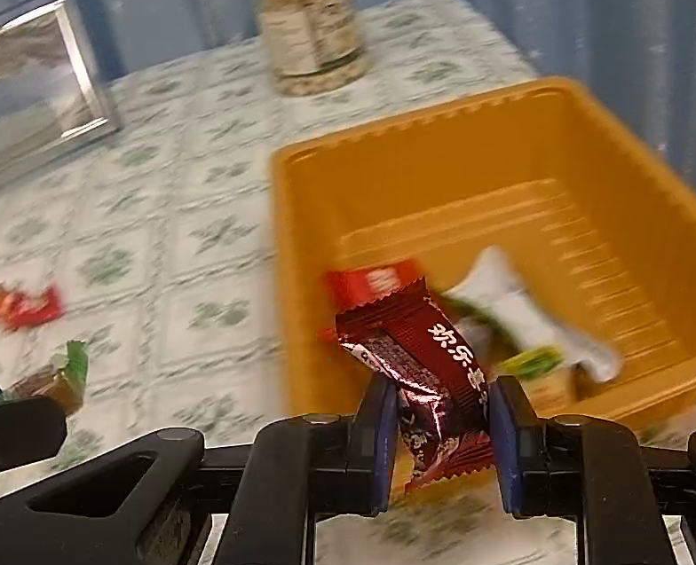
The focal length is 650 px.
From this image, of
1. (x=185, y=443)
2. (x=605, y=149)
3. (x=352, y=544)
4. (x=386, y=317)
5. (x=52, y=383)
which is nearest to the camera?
(x=185, y=443)

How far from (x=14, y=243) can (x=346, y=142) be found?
1.106ft

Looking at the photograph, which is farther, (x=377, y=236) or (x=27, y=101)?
(x=27, y=101)

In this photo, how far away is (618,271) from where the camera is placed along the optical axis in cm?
36.4

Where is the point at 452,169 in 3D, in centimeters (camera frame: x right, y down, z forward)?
(7.0, -7.6, 44.2)

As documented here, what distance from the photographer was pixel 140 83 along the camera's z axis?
801mm

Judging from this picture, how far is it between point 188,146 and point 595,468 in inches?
23.06

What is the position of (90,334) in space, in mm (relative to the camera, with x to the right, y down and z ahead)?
(-180, 38, 440)

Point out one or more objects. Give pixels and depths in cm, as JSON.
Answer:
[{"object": "dark red snack", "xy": [423, 373], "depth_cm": 14.2}]

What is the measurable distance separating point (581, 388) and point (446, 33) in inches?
20.01

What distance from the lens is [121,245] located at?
0.511m

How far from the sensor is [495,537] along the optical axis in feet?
0.870

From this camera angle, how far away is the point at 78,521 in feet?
0.226

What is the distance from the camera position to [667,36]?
862 mm

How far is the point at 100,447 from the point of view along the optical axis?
36.0 cm

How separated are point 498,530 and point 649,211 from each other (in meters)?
0.185

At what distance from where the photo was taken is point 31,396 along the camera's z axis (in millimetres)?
172

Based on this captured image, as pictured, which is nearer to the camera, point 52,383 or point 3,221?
point 52,383
